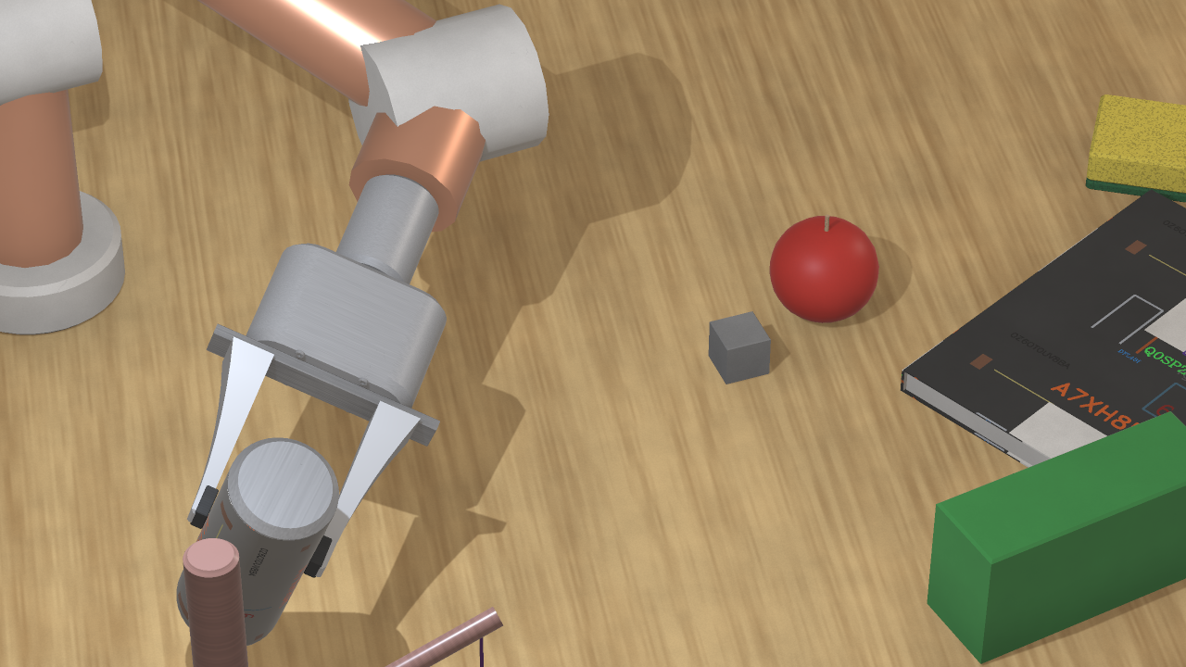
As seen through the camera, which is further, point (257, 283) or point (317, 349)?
point (257, 283)

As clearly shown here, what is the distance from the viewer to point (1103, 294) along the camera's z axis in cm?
202.4

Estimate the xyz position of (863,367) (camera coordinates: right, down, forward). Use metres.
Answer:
(0.151, 0.019, 2.000)

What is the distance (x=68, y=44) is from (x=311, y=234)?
22.9 centimetres

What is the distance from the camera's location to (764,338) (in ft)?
6.489

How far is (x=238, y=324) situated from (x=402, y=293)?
0.257m

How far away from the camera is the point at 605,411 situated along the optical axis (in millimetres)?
1970

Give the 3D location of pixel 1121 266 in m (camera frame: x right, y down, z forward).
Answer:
(0.302, -0.038, 2.043)

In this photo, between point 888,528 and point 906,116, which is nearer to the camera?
point 888,528

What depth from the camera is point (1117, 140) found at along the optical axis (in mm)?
2114

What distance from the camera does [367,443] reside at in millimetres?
1756

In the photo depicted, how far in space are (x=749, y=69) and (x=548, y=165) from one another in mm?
157

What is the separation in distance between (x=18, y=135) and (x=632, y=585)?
0.418m

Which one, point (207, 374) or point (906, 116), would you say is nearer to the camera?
point (207, 374)

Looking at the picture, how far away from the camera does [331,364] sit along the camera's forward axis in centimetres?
176.5

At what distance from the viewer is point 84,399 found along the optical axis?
197.6 centimetres

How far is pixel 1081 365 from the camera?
6.487ft
